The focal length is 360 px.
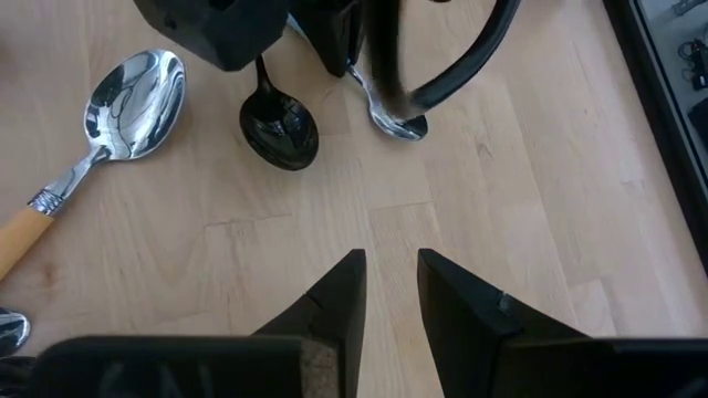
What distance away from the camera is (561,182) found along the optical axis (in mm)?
279

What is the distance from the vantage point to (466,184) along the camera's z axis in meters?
0.25

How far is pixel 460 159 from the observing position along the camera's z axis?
253 mm

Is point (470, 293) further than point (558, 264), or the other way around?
point (558, 264)

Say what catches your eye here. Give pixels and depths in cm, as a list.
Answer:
- orange handle [23,232]: 15.5 cm

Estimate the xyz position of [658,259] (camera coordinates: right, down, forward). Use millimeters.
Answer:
(250, 48, 293)

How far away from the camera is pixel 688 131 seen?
0.32 metres

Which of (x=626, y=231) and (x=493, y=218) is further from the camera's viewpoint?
(x=626, y=231)

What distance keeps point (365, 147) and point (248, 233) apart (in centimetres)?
9.0

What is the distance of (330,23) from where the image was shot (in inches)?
7.19

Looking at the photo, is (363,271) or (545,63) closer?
(363,271)

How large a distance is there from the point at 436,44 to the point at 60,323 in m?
0.28

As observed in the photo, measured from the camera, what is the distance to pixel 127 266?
0.17 metres

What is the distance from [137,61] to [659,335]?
393 millimetres

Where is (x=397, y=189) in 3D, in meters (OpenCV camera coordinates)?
(0.027, -0.007, 0.230)

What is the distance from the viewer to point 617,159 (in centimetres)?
30.9

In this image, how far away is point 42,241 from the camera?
163mm

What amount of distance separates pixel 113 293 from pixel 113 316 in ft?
0.04
